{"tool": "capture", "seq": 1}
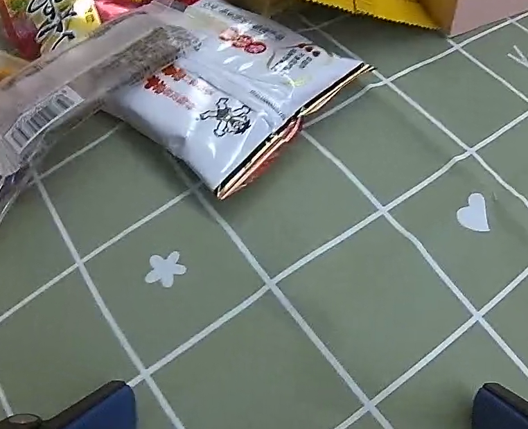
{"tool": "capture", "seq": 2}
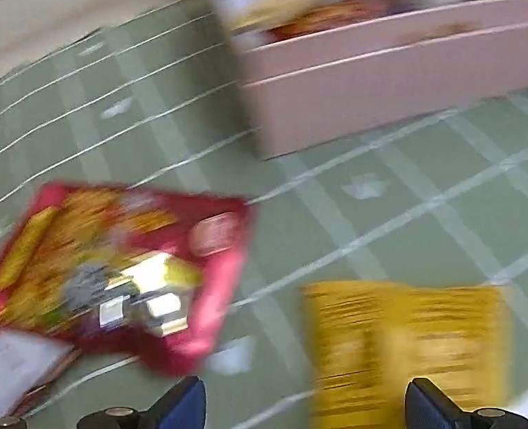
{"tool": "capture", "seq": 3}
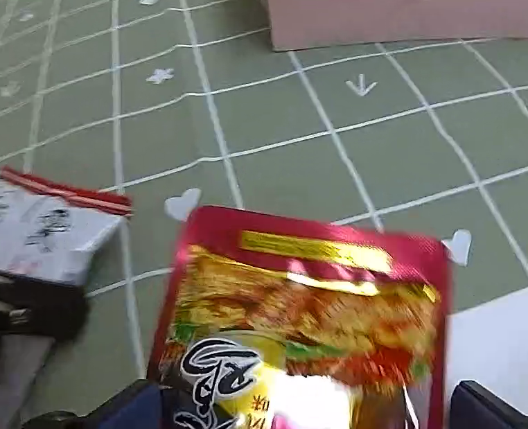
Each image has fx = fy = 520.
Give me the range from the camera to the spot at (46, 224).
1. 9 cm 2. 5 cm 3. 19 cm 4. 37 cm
3. 19 cm

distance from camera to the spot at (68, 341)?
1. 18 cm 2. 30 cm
1. 18 cm

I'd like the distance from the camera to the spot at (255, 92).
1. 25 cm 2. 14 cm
1. 25 cm

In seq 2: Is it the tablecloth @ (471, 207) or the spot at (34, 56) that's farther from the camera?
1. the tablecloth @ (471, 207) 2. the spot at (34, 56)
2. the spot at (34, 56)

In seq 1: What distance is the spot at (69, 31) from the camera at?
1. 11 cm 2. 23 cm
2. 23 cm

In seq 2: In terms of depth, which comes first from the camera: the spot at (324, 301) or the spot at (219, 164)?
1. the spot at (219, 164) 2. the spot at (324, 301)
2. the spot at (324, 301)

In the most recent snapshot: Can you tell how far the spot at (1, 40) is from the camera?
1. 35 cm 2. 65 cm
1. 35 cm

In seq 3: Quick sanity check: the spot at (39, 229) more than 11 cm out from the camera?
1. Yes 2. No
1. Yes

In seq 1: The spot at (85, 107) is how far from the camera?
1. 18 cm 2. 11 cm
1. 18 cm

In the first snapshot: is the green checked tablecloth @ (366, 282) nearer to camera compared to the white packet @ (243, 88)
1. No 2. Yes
2. Yes

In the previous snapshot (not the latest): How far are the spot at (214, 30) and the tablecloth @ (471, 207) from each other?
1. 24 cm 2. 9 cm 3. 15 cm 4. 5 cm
1. 24 cm

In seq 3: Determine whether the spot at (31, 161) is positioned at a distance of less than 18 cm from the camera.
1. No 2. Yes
1. No

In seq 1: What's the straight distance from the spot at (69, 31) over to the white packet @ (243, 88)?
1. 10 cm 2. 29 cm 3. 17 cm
1. 10 cm

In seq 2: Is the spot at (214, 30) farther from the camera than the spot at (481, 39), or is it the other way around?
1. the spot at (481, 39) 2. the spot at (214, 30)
2. the spot at (214, 30)

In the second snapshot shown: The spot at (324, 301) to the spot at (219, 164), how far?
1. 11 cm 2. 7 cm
1. 11 cm

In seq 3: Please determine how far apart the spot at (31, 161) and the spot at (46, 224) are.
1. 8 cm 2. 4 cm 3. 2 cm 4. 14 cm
1. 8 cm

